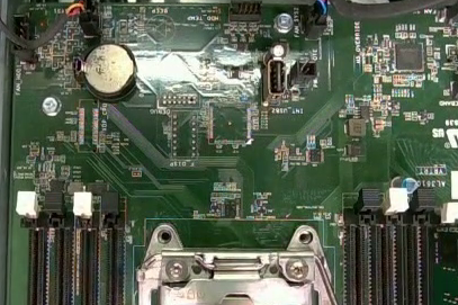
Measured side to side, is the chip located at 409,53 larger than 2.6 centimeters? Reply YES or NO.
NO
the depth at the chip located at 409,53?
Looking through the camera, the chip located at 409,53 is about 18.2 centimeters away.
